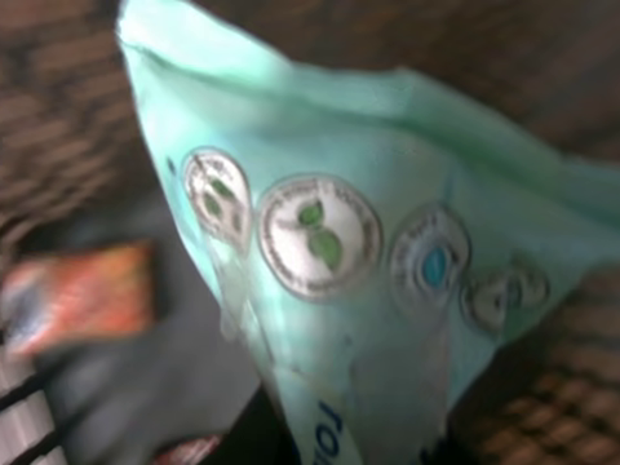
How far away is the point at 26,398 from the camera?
0.239m

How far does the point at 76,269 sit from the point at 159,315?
0.189 ft

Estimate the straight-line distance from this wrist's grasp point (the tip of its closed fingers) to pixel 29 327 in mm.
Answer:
225

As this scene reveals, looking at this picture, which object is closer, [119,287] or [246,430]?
[246,430]

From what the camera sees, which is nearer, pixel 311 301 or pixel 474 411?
pixel 311 301

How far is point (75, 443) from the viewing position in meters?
0.262

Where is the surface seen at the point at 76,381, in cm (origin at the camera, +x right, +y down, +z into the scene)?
(-14.7, 9.4, 27.2)

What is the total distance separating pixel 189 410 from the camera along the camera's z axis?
281mm

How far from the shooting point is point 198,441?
0.915 feet

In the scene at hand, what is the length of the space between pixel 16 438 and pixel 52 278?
0.085 metres

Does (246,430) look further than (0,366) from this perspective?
No

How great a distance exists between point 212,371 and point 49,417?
3.68 inches

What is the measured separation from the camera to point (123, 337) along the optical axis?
0.280 m

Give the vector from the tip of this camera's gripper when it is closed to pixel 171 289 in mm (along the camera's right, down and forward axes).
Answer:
(-96, 4, 188)

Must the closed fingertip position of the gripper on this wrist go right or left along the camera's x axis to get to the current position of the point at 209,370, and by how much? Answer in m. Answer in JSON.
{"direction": "left", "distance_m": 0.071}

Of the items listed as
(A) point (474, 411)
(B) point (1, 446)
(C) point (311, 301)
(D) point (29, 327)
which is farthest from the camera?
(A) point (474, 411)

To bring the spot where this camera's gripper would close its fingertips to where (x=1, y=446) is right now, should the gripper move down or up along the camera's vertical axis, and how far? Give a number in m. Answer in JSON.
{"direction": "down", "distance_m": 0.074}

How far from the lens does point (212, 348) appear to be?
28.4cm

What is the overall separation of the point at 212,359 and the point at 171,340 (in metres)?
0.030

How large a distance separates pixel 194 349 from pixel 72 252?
9.9 cm

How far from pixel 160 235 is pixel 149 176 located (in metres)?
0.048

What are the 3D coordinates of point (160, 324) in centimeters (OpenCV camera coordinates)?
(-9.8, 6.1, 28.2)

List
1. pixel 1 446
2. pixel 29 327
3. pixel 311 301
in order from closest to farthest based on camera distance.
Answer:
1. pixel 311 301
2. pixel 1 446
3. pixel 29 327

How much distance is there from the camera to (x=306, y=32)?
166 mm

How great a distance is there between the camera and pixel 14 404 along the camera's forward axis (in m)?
0.231

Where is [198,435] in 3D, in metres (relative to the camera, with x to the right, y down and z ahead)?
(-0.074, 0.135, 0.281)

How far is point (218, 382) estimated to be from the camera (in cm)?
28.3
